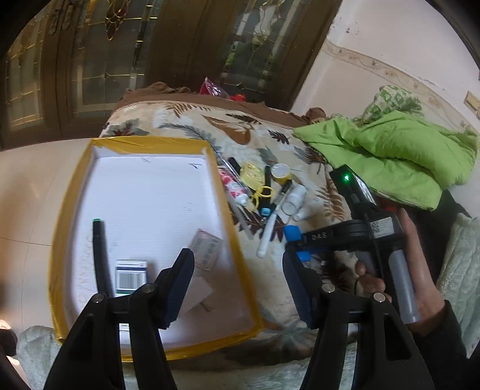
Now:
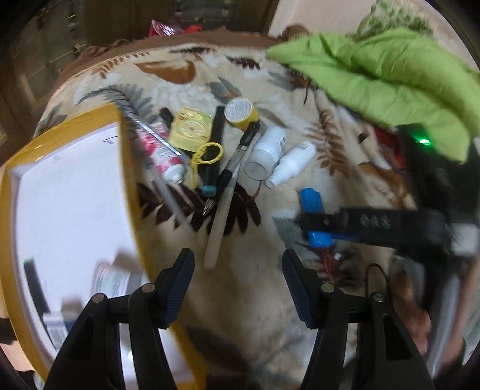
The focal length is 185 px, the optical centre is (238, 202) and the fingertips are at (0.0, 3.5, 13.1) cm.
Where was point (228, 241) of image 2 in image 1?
[272, 244]
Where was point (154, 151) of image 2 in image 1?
[229, 183]
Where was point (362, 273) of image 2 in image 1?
[353, 285]
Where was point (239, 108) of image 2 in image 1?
[281, 169]
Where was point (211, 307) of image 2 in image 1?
[259, 282]
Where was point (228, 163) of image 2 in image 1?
[274, 200]
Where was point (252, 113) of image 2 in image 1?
[289, 174]
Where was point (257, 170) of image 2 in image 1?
[290, 207]
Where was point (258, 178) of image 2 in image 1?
[289, 213]
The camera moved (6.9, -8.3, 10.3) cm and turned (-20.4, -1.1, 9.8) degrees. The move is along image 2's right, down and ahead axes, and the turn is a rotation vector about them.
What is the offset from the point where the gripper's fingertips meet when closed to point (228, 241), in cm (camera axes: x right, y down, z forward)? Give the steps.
Match in image 1: (272, 244)
Lens distortion: small
Corrected for the turn = (272, 244) rotated by (20.4, 1.1, -9.8) degrees = (276, 171)
Parallax in y = 171 − 241 = -70 px
Pixels from centre = 171 − 202 = -31 px
Depth = (focal length × move down − pixels from centre × move ahead) / parallax = (185 × (-8.3) − (-31) × 10.3) / (-70) = (-1535.5 − (-319.3)) / (-70) = -1216.2 / (-70) = 17.4 cm
Right of the camera = (x − centre x) × depth / focal length = (228 − 238) × 17.4 / 185 = -0.9 cm
Down from the camera = (y − centre y) × depth / focal length = (241 − 202) × 17.4 / 185 = 3.7 cm
From the fingertips = (right, down, depth) − fingertips = (-0.9, 3.7, 17.4) − (0.0, 3.5, 13.1) = (-0.9, 0.2, 4.3) cm
If I closed now, would that point be between the fingertips? no
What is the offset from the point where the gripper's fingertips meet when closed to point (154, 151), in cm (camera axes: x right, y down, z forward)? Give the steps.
Match in image 1: (229, 183)
Lens distortion: too large to triangulate
Depth ≈ 18.7 cm
Right of the camera ≈ -9.4 cm
Down from the camera ≈ -5.6 cm
From the fingertips = (right, down, depth) − fingertips = (-9.4, -5.6, 18.7) − (0.0, 3.5, 13.1) = (-9.4, -9.1, 5.6) cm
If I closed now, would that point be between the fingertips? no
